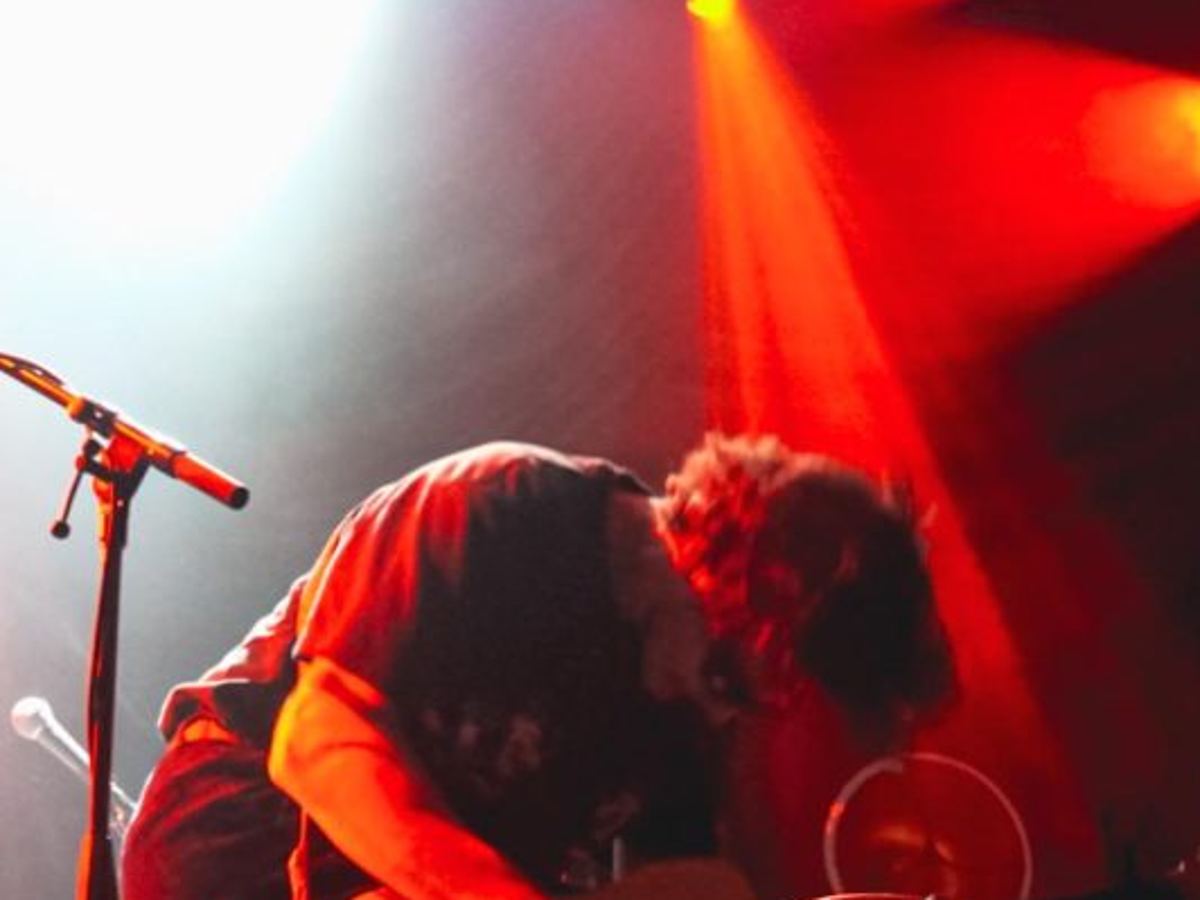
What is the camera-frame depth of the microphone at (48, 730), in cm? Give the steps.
Edge pixels: (12, 705), (87, 756)
Physical size parallel to the image plane ≈ 20.5 cm
Size in pixels = √((87 − 12)² + (756 − 705)²) = 91 px
Focal length ≈ 2260 px
Depth = focal length × physical size / size in pixels = 2260 × 20.5 / 91 = 509.1 cm
